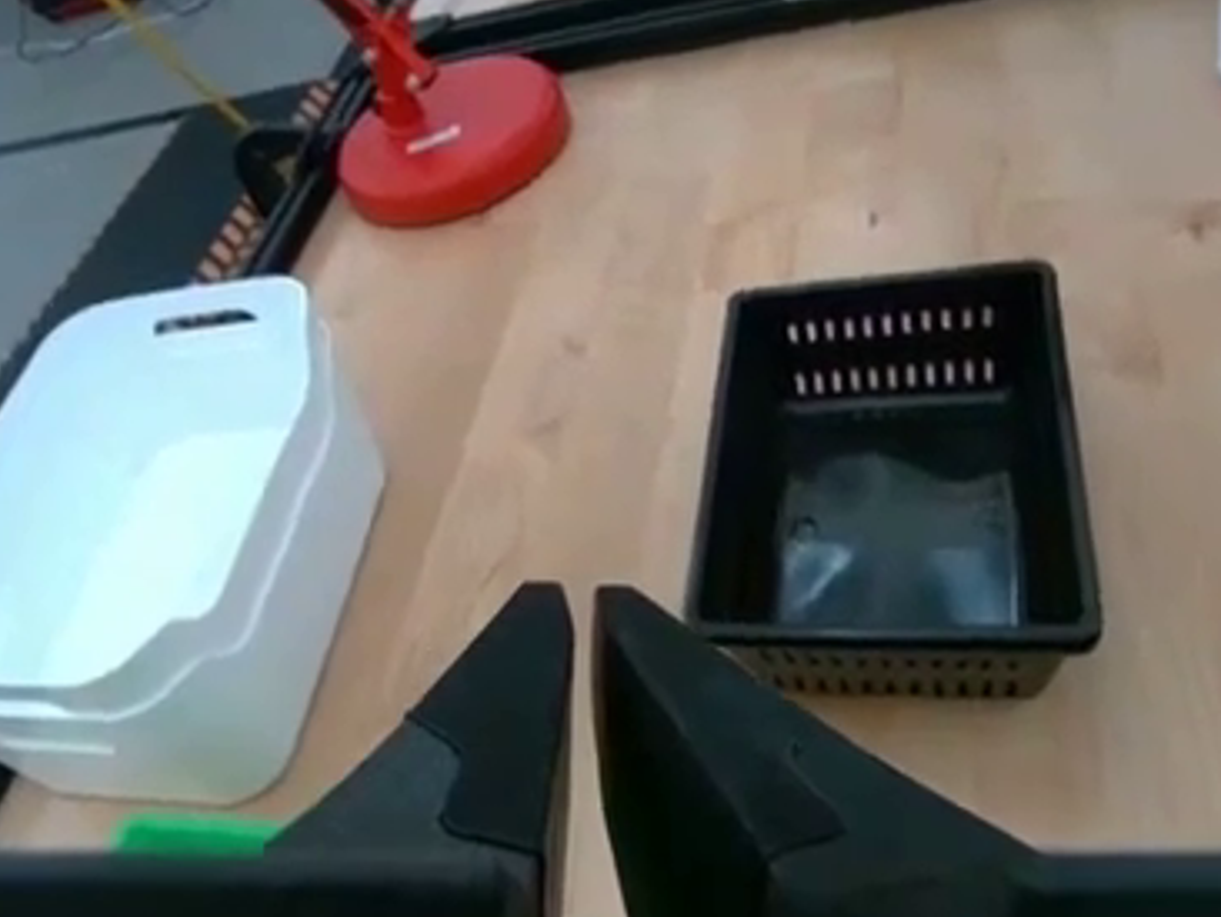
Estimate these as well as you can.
Can you tell how far the white basket located at <21, 635> is from the camera? [millimeters] Number only.
Answer: 450
I'm about to grab the black basket located at <895, 375>. How wide is it? [millimeters] Number only.
Answer: 112
What distance is the black basket located at <895, 375> from the camera at? [millimeters] Number only.
Answer: 418
